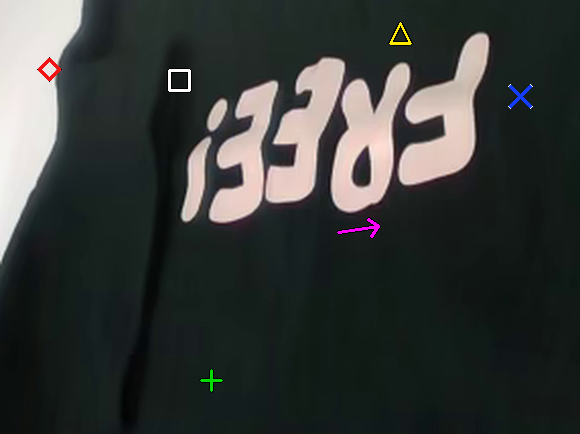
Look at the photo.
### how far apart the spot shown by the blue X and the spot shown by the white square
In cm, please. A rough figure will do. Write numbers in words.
Twenty-two centimetres

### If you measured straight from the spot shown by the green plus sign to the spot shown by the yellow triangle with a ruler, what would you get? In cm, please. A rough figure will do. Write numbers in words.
Fourteen centimetres

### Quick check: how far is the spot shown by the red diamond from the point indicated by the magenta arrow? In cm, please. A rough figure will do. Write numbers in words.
Thirty-three centimetres

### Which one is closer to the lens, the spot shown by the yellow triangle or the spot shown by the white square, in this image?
The spot shown by the yellow triangle

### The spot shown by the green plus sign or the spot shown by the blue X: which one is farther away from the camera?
The spot shown by the green plus sign

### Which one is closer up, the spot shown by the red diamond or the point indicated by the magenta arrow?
The point indicated by the magenta arrow

